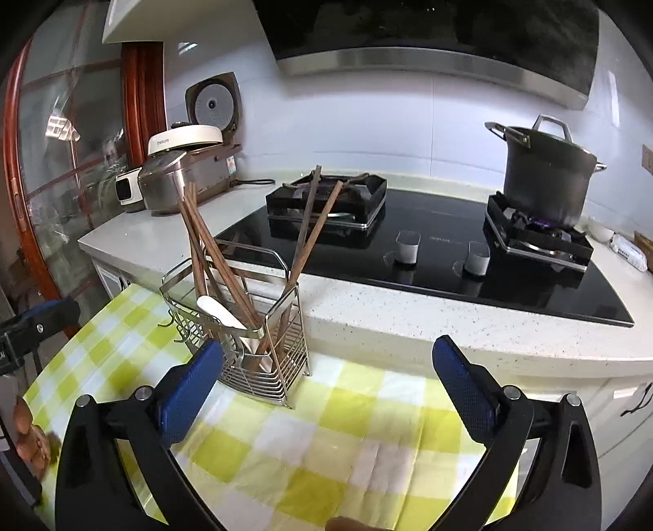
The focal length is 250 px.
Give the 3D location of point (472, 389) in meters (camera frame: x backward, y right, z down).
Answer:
(-0.070, 0.050, 0.041)

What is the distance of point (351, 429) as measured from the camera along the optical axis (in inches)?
9.49

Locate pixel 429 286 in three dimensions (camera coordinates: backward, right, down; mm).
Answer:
(-290, 123, 20)

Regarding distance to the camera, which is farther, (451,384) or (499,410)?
(451,384)

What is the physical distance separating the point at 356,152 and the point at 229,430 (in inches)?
29.78

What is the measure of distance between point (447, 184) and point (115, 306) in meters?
0.93

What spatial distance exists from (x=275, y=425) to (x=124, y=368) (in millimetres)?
283

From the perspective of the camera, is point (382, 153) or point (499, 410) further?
point (382, 153)

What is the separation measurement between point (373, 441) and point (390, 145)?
2.366ft

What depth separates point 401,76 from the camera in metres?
0.54

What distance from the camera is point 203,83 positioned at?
637 millimetres

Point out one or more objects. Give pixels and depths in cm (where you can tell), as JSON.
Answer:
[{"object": "white counter", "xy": [408, 323], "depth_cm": 25.0}, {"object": "white spoon", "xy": [220, 313], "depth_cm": 23.7}, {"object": "wood-framed glass door", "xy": [61, 163]}, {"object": "dark pot", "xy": [547, 176]}, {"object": "black gas hob", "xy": [408, 245], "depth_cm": 30.6}]

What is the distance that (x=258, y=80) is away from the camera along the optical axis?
666mm

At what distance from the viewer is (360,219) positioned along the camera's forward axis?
17.00 inches

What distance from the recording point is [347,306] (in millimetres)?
278

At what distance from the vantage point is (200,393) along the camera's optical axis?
0.08 metres

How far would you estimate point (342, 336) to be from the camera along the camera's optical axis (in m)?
0.27

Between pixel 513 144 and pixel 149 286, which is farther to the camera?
pixel 149 286
